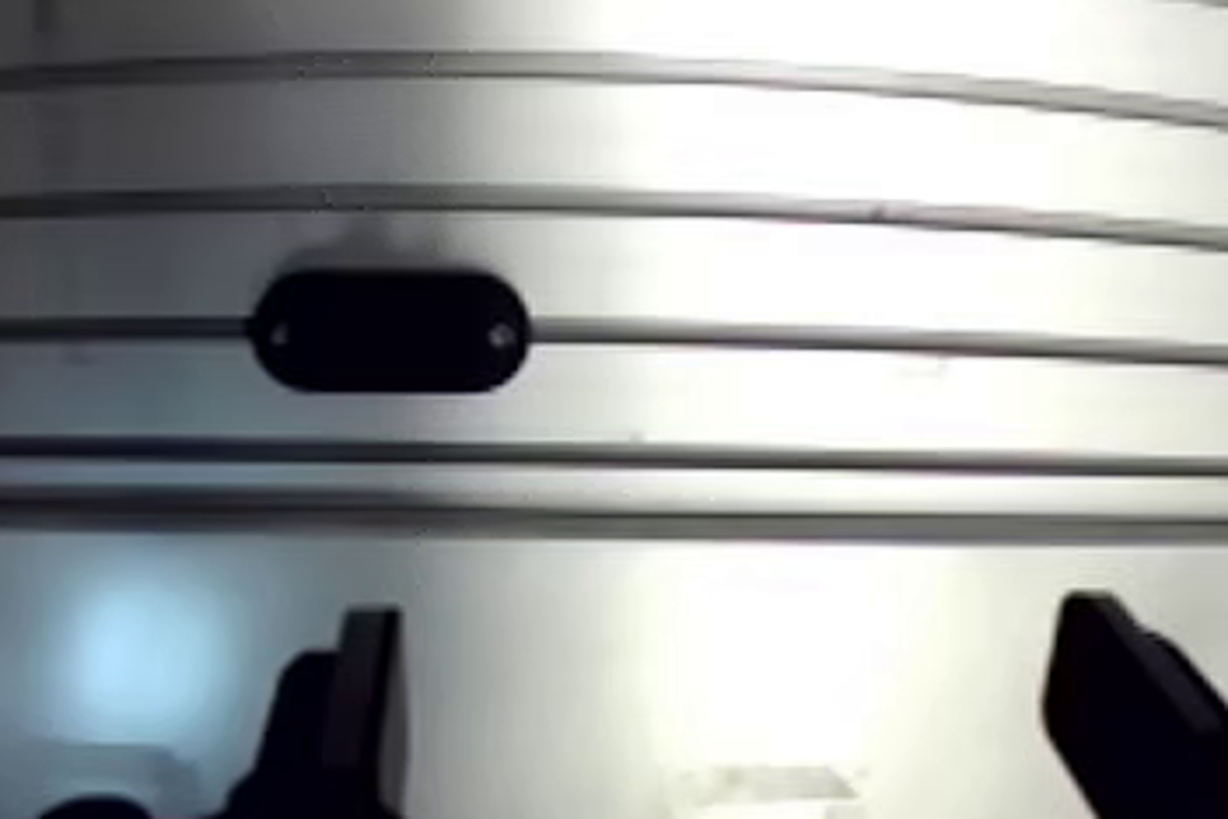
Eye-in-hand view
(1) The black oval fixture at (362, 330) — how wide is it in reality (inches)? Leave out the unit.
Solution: 1.7
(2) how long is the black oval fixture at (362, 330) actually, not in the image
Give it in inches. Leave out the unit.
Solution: 4.1
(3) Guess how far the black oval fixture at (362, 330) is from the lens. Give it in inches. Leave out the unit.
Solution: 19.5
